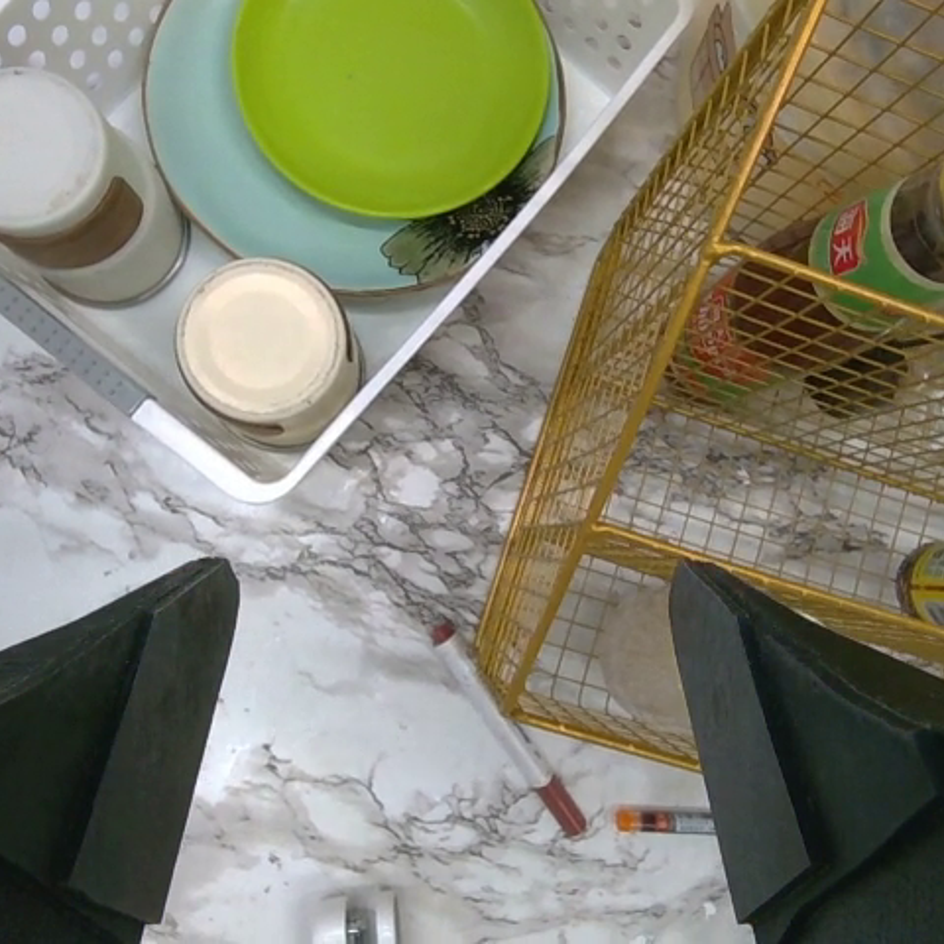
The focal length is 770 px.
In this image, the green plate at pixel (394,107) sits on the gripper's left.
In this image, the white dish tray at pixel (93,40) sits on the gripper's left.
Projected onto the approach axis, the distance from the fingertips to the green plate at pixel (394,107) comes to 0.304m.
